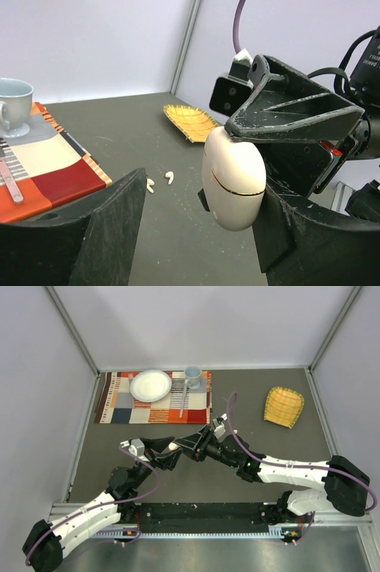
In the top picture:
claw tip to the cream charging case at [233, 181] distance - 4.9 cm.
